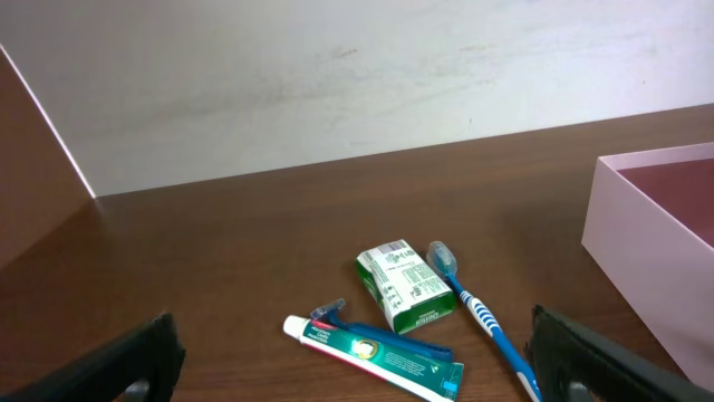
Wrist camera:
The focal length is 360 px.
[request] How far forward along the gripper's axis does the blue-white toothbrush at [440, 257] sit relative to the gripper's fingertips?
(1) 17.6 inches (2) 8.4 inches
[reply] 2
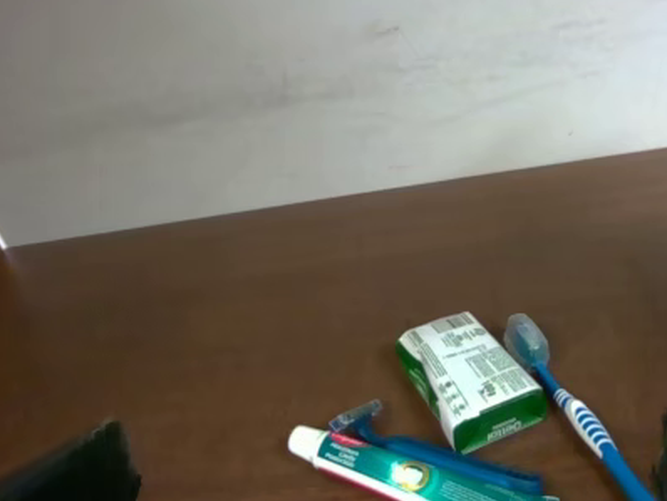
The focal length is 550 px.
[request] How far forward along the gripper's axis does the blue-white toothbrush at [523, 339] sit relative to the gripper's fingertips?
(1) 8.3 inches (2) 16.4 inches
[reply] 1
